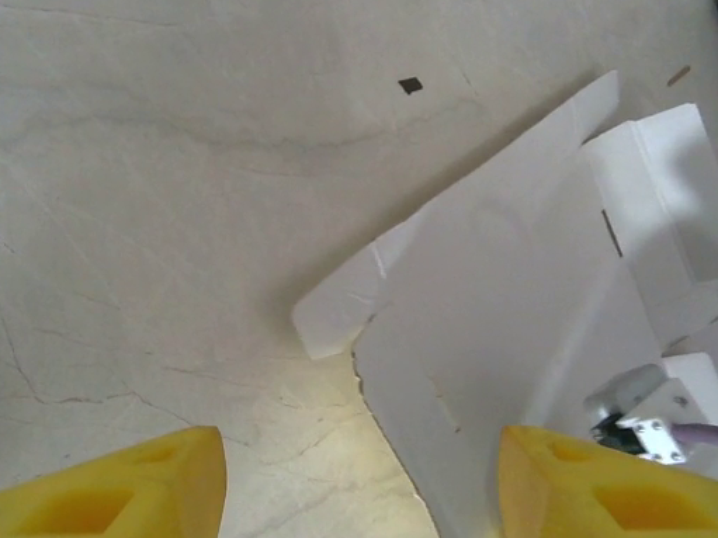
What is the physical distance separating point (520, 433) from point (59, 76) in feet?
0.742

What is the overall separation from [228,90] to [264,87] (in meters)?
0.019

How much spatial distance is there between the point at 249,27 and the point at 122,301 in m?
0.144

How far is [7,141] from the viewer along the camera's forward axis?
8.35 inches

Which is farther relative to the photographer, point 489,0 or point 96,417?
point 489,0

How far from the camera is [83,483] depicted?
7.2cm

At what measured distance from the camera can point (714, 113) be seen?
0.497 meters

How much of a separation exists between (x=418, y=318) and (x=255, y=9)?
0.183 metres

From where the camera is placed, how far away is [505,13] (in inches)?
14.11

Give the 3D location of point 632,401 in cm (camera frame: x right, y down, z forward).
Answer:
(12.7, 6.1, 25.8)

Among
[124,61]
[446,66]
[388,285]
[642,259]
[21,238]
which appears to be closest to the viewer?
[21,238]

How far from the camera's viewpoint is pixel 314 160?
0.282 m

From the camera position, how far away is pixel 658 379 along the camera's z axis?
26.9cm

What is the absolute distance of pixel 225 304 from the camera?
0.257 meters

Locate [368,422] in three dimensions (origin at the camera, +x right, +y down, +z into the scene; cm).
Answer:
(0.5, 8.1, 29.5)

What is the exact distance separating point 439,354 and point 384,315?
0.043 m

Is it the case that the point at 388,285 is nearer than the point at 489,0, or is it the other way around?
the point at 388,285

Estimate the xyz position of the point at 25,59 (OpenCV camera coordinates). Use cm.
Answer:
(-13.4, -8.4, 21.6)

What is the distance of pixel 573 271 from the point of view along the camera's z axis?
0.384 m

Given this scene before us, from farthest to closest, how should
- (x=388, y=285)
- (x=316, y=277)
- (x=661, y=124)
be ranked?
(x=661, y=124)
(x=388, y=285)
(x=316, y=277)

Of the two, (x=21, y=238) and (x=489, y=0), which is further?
(x=489, y=0)

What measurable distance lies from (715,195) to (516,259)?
0.580ft

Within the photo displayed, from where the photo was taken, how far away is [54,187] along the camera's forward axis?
22.0 centimetres
